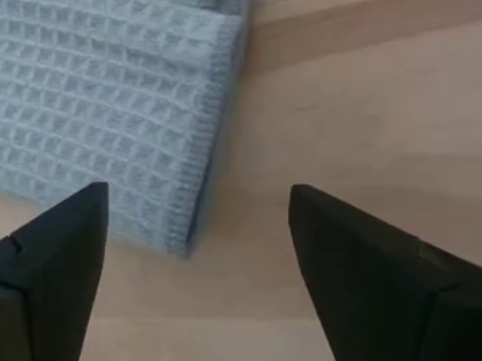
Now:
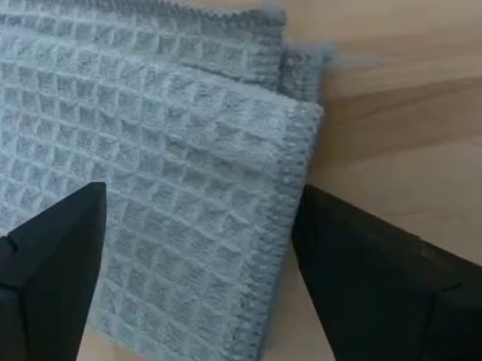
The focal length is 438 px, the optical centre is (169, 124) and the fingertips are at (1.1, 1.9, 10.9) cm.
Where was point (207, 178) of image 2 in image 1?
[158, 79]
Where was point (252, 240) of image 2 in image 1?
[191, 122]
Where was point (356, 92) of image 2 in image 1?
[274, 17]
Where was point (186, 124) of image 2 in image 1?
[143, 36]
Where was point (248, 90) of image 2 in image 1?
[190, 10]
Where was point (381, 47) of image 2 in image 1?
out of view
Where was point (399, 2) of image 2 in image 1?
out of view
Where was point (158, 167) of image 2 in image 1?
[120, 75]
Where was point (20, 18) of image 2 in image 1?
out of view
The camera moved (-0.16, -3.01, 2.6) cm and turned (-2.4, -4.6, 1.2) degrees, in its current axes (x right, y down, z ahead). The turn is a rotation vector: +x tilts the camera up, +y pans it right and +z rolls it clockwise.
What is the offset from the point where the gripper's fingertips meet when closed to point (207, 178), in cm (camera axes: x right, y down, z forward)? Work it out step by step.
Same point in image 1: (158, 79)
Lens distortion: small
With the camera's turn undone = (158, 79) rotated by (2.4, 4.6, -1.2) degrees = (192, 60)
Parallax in y = 60 - 178 = -118 px
Pixels from centre = 60 - 124 = -64 px
Depth = (focal length × move down - pixels from centre × move ahead) / parallax = (438 × (-3.01) - (-64) × 2.6) / (-118) = (-1318.38 - (-166.4)) / (-118) = -1151.98 / (-118) = 9.8 cm
Right of the camera = (x - centre x) × depth / focal length = (207 - 169) × 9.8 / 438 = 0.9 cm
Down from the camera = (y - centre y) × depth / focal length = (178 - 124) × 9.8 / 438 = 1.2 cm
Offset = (right, down, depth) - fingertips = (0.9, 1.2, 9.8) - (1.1, 1.9, 10.9) = (-0.2, -0.7, -1.1) cm
Between the fingers? maybe
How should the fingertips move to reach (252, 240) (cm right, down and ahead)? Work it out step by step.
Same point in image 1: (191, 122)
Lens distortion: small
With the camera's turn undone = (191, 122) rotated by (2.4, 4.6, -1.2) degrees = (226, 103)
Parallax in y = 103 - 240 = -137 px
Pixels from centre = 103 - 124 = -21 px
Depth = (focal length × move down - pixels from centre × move ahead) / parallax = (438 × (-3.01) - (-21) × 2.6) / (-137) = (-1318.38 - (-54.6)) / (-137) = -1263.78 / (-137) = 9.2 cm
Right of the camera = (x - centre x) × depth / focal length = (252 - 169) × 9.2 / 438 = 1.7 cm
Down from the camera = (y - centre y) × depth / focal length = (240 - 124) × 9.2 / 438 = 2.4 cm
Offset = (right, down, depth) - fingertips = (1.7, 2.4, 9.2) - (1.1, 1.9, 10.9) = (0.6, 0.5, -1.7) cm
Between the fingers? yes
